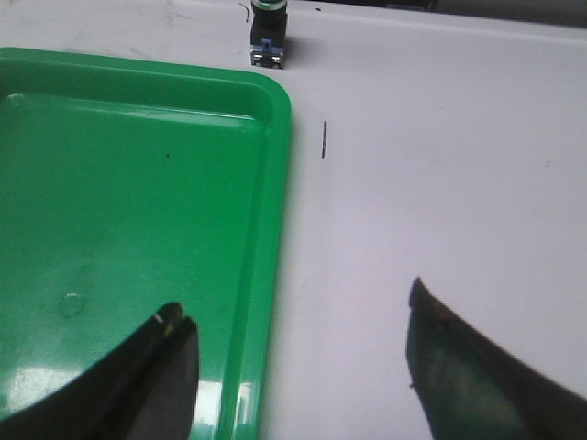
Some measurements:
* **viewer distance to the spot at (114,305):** 12.0 inches
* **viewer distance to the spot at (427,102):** 15.9 inches
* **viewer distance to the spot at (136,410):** 3.1 inches
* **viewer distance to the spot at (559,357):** 12.1 inches
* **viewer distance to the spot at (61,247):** 12.6 inches
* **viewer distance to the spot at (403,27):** 17.5 inches
